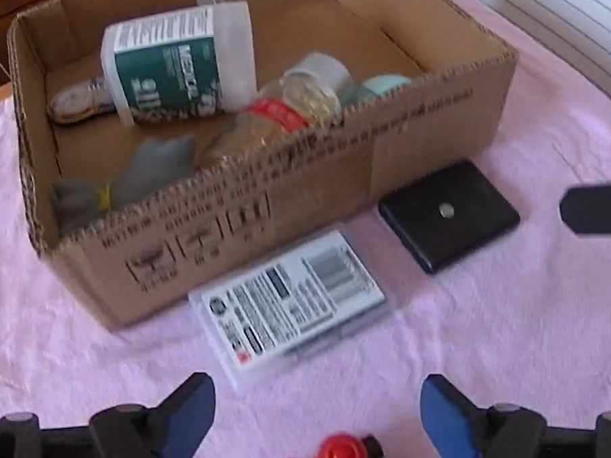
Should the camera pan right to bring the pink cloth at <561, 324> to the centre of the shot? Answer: Yes
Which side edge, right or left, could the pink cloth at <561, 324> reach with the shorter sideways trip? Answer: Right
